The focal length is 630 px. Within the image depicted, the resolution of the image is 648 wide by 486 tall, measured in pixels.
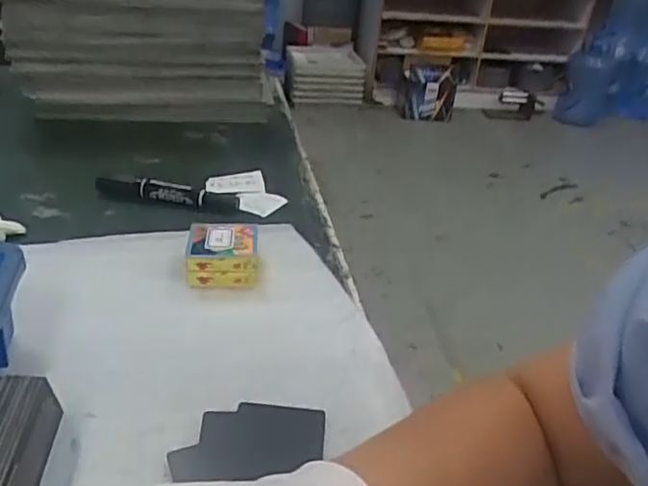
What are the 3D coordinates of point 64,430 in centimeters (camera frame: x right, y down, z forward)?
(-14.6, 10.6, 35.1)

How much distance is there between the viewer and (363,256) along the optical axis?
75.91 inches

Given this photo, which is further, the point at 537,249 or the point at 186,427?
the point at 537,249

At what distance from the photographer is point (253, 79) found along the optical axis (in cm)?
78.9

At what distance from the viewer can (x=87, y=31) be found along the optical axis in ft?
2.271

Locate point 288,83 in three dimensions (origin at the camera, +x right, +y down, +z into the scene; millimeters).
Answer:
(-157, -718, 2805)

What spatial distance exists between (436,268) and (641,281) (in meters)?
1.610

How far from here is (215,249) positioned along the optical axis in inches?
19.14

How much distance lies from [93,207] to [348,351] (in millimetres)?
299

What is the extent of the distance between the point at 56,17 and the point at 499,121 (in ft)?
7.754

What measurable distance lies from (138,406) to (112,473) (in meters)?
0.049

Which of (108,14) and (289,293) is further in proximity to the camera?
(108,14)

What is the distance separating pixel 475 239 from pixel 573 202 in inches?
20.55

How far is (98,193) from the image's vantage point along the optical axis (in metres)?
0.613

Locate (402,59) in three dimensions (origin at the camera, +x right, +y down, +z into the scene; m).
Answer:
(0.348, -0.818, 2.778)

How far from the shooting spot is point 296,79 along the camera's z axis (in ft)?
9.176

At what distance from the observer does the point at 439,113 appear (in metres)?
2.744

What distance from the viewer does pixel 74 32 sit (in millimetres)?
689

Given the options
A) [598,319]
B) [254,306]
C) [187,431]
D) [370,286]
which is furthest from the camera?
[370,286]

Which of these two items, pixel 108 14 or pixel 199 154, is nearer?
pixel 108 14

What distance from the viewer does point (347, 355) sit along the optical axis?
43.6 cm

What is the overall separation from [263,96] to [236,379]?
48.9 cm

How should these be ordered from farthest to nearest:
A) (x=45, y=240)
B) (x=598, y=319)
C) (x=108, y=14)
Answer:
(x=108, y=14), (x=45, y=240), (x=598, y=319)
